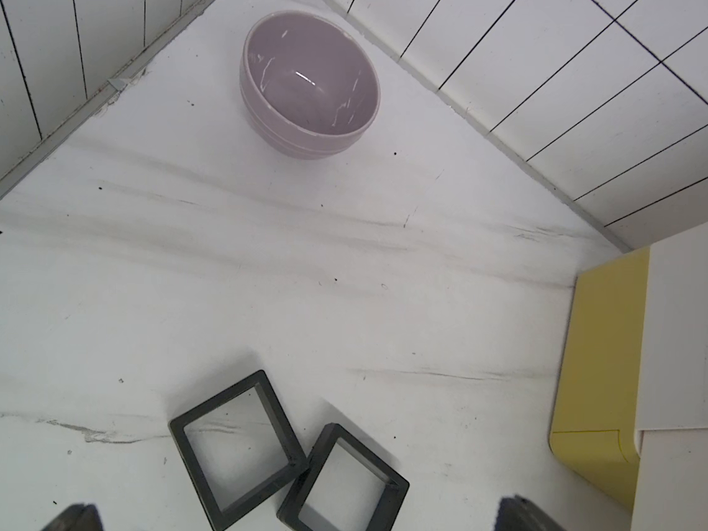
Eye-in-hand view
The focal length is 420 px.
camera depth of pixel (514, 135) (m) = 0.535
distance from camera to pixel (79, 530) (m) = 0.077
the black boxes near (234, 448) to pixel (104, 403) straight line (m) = 0.088
